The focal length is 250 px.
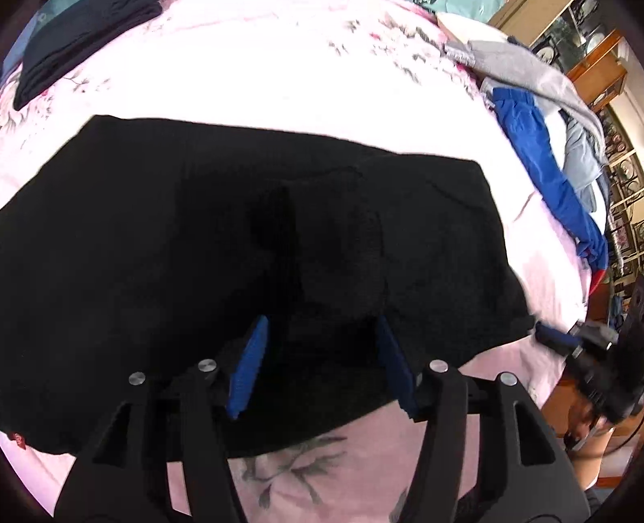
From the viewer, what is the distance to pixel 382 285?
0.431 feet

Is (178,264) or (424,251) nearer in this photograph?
(178,264)

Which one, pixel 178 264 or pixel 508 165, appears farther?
pixel 508 165

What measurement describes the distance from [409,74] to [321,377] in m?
0.357

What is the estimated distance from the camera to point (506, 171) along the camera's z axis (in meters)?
0.271

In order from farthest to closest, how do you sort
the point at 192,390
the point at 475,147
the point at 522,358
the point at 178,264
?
the point at 475,147 → the point at 522,358 → the point at 178,264 → the point at 192,390

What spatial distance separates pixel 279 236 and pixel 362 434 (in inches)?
5.05

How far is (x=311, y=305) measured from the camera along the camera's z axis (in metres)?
0.122

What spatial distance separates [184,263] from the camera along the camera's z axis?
0.119m

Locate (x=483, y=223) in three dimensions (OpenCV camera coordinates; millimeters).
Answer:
(128, -29, 167)

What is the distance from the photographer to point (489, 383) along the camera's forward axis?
0.218 feet

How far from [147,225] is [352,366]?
0.137 meters

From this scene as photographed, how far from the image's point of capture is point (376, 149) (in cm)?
18.7

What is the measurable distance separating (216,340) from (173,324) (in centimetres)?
2.5

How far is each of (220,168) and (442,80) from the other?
0.365m

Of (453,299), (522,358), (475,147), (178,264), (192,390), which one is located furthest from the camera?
(475,147)

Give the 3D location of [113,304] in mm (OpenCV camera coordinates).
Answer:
(-116, 25, 101)

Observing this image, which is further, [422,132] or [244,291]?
[422,132]

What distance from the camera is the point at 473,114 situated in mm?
283

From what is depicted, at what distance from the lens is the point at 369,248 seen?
0.421 feet

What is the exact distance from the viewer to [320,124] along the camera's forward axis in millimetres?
180

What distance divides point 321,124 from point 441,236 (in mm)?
127

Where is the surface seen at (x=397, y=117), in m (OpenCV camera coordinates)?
(0.076, -0.145, 0.213)
